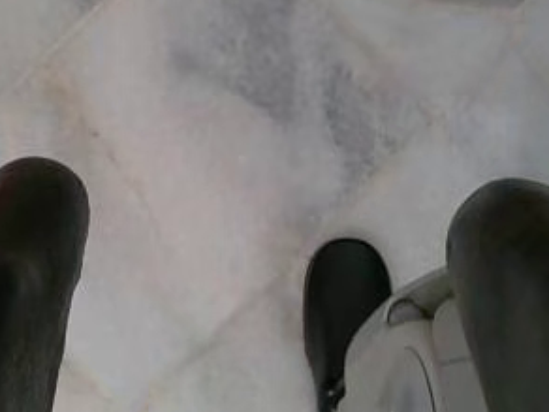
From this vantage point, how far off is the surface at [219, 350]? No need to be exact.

633mm.

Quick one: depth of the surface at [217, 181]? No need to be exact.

637mm.

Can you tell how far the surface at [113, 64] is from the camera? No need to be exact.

640mm.

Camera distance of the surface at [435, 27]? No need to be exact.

641mm.

